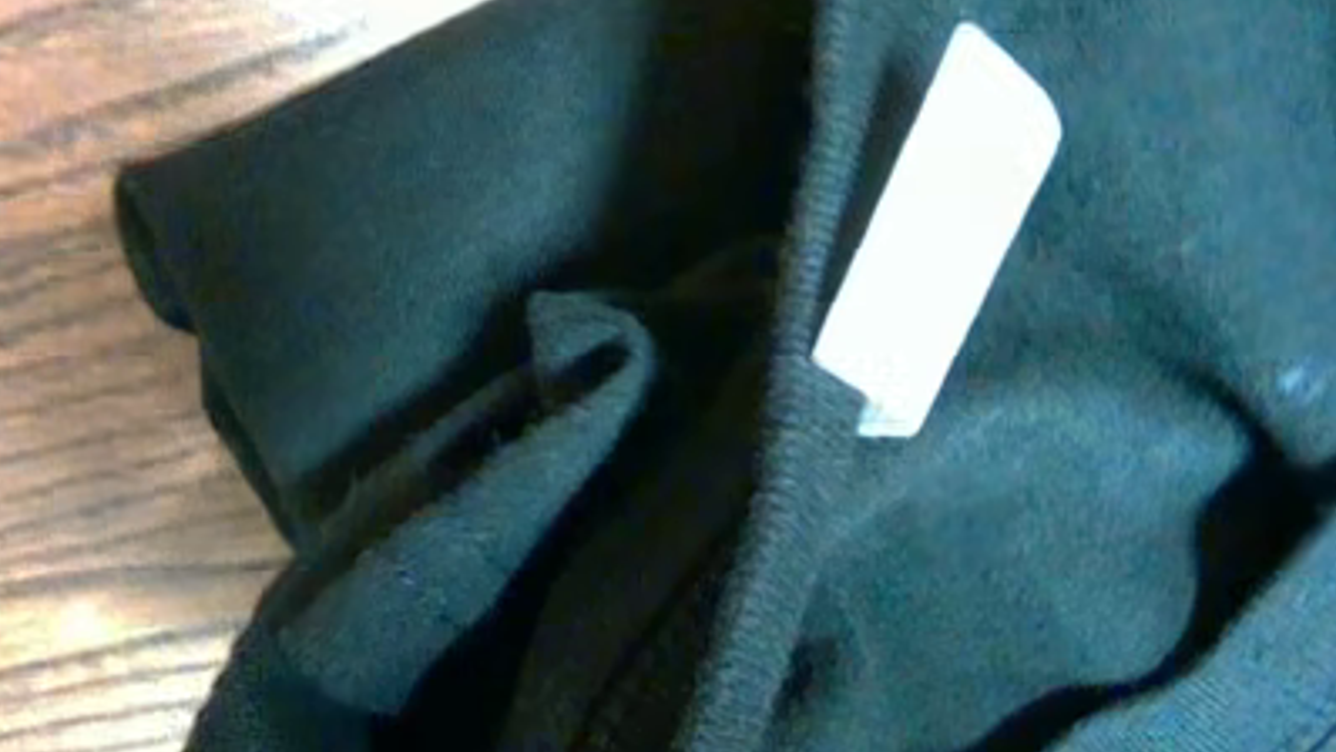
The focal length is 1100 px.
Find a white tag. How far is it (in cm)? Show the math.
Location: (981, 142)
Edge pixels: (866, 400), (1016, 66)
Apparent span = sqrt((1016 - 866)**2 + (400 - 66)**2) = 366 px
True span ~ 4.9 cm
Depth = focal length * true span / apparent span = 1100 * 4.9 / 366 = 14.7 cm
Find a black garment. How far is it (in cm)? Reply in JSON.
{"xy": [1089, 720], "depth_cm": 17.5}
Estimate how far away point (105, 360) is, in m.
0.148
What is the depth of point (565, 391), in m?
0.135
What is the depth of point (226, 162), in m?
0.138
